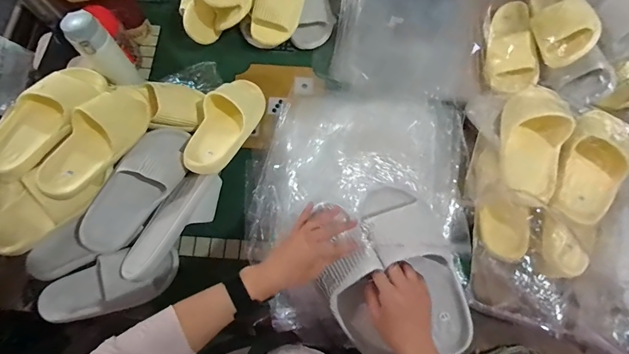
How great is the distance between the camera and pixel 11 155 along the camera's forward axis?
0.592m

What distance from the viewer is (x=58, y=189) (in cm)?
58.8

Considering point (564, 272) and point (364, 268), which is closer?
point (364, 268)

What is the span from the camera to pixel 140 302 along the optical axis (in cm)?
65.0

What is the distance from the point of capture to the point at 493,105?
703 millimetres

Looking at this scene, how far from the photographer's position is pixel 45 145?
0.612 meters

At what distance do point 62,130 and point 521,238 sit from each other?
0.842 meters

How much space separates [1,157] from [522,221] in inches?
35.64

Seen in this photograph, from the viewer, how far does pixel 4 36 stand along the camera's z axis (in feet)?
2.347

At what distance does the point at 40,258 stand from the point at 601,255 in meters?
1.011

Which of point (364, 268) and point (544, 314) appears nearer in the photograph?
point (364, 268)

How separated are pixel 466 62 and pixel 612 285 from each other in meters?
0.507

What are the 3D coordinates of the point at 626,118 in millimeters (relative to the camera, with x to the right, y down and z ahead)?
(666, -125, 752)

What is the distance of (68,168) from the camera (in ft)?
1.983

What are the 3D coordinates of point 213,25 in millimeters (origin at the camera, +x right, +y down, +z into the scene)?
(-230, -347, 805)

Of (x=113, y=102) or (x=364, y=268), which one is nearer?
(x=364, y=268)

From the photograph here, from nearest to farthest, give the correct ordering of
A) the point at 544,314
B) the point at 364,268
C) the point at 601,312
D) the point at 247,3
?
the point at 364,268 < the point at 601,312 < the point at 544,314 < the point at 247,3

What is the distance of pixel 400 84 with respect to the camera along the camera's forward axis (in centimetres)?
77.7

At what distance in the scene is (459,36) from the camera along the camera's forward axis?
0.815m

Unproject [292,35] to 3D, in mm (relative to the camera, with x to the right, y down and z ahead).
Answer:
(-51, -328, 814)

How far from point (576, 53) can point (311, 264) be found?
664mm

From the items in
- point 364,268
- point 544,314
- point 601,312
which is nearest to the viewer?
point 364,268

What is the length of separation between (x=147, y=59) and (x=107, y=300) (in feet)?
1.769
